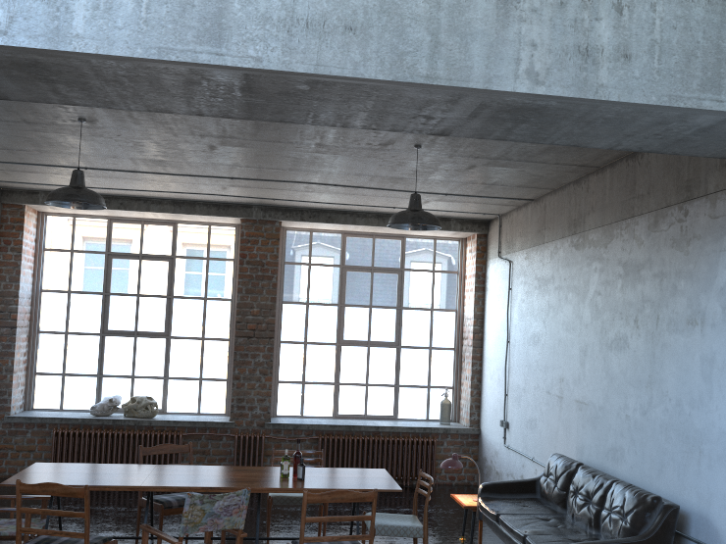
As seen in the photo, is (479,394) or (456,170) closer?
(456,170)

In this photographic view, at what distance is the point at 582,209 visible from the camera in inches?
352

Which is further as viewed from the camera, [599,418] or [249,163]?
[249,163]

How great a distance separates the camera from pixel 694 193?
6.54m

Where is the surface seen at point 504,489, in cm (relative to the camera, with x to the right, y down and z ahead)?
(141, 217, 858)

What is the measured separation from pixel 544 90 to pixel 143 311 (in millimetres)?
9715

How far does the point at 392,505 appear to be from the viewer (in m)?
10.9

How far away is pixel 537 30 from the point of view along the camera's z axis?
4417 mm

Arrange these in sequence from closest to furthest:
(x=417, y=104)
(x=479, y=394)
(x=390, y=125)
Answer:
(x=417, y=104)
(x=390, y=125)
(x=479, y=394)

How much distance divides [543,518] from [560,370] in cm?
214

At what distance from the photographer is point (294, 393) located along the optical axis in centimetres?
1322

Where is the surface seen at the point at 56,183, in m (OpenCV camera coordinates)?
(-3.93, -1.13, 11.43)

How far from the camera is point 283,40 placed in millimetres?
4271

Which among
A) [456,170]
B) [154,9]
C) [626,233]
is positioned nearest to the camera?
[154,9]

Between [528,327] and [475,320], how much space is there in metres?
2.25

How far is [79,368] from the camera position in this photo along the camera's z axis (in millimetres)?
12906

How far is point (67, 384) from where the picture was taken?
1287 cm

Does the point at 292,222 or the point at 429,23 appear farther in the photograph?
the point at 292,222

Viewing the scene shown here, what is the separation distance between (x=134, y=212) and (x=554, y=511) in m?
7.32

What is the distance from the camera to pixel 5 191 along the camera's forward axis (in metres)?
12.1

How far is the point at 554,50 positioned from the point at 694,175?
8.76 ft

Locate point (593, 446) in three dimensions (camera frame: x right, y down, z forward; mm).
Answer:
(2222, 1687, 8285)

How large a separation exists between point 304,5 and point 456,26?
764 mm
